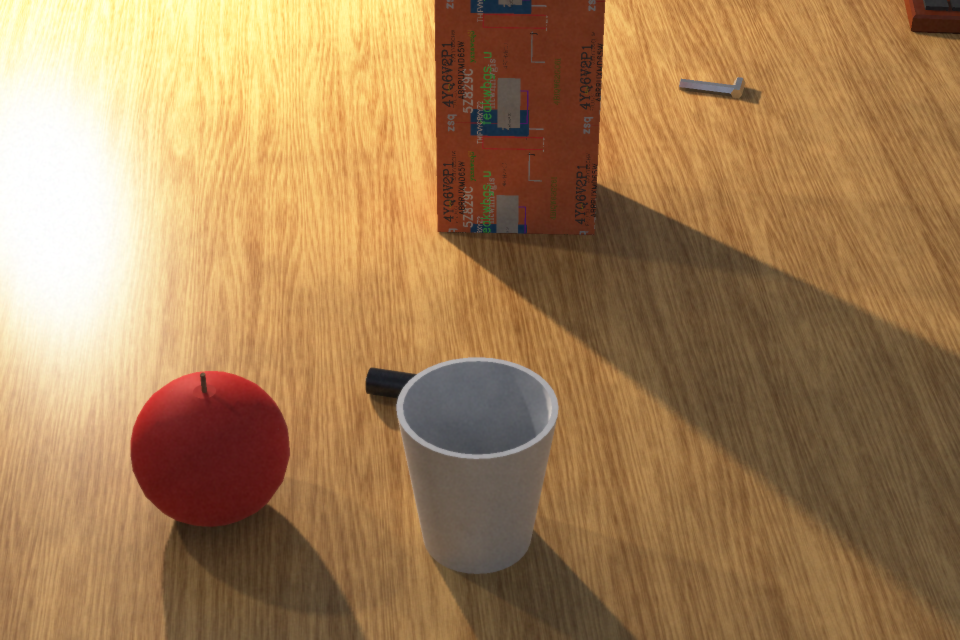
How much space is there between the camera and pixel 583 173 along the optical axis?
3.599 ft

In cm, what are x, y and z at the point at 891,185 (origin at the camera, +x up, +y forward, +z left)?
(8.4, 116.9, -25.6)

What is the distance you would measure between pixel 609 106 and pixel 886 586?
0.465 meters

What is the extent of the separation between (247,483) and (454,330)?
203 mm

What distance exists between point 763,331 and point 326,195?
0.289 meters

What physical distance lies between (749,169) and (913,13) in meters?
0.235

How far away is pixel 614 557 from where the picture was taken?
2.945 feet

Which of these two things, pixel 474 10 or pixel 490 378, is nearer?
pixel 490 378

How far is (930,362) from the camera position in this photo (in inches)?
40.25

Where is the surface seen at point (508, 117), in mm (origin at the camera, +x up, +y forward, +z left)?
(116, 1077, -16)

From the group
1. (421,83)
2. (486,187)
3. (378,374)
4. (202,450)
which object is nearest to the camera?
(202,450)

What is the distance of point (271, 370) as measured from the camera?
1.015 metres

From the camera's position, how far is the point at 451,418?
2.956 feet

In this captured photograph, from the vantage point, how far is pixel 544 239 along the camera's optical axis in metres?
1.119

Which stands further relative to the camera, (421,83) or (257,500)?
(421,83)

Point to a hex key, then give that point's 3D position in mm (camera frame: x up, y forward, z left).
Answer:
[714,87], at (156, 1258, -157)

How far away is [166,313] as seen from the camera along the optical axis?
3.469 feet

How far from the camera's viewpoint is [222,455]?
34.30 inches
